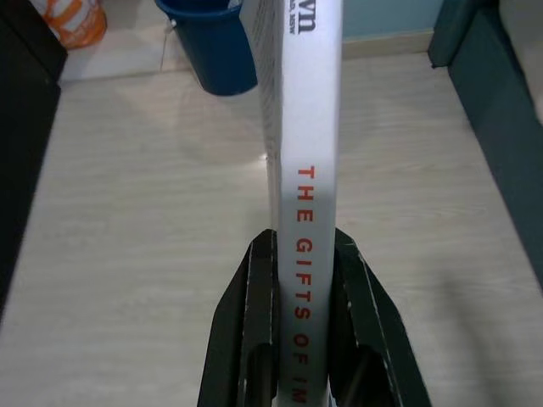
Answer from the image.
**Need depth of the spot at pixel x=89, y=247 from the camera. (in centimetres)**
83 centimetres

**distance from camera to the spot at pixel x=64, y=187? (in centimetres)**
92 centimetres

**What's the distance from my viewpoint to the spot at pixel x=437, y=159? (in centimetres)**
89 centimetres

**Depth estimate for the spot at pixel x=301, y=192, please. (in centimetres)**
7 centimetres

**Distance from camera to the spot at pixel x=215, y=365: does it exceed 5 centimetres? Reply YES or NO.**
YES

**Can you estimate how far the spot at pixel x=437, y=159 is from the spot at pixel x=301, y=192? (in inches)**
36 inches

